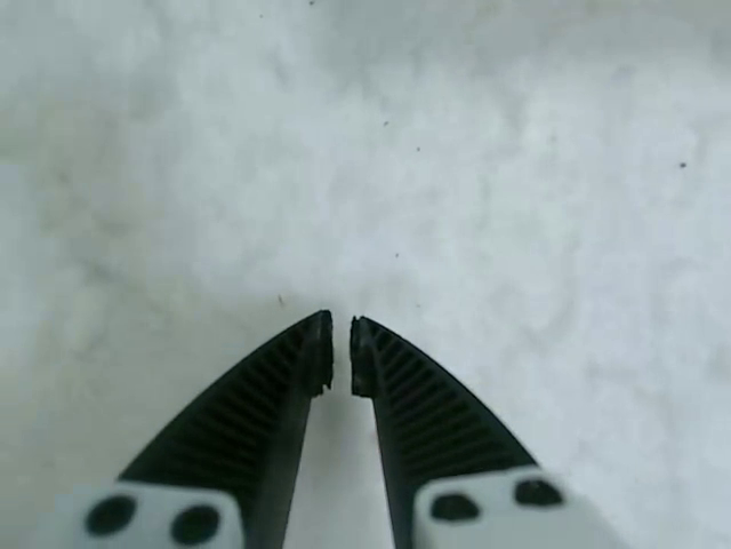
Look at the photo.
A string stretched from the spot at pixel column 211, row 527 to the spot at pixel column 361, row 276 would measure 6.9 centimetres.
Along the camera's viewing axis, the spot at pixel column 406, row 50 is 13.3 centimetres out.
The distance of the spot at pixel column 551, row 97 from the spot at pixel column 580, row 347 is about 6.1 centimetres.
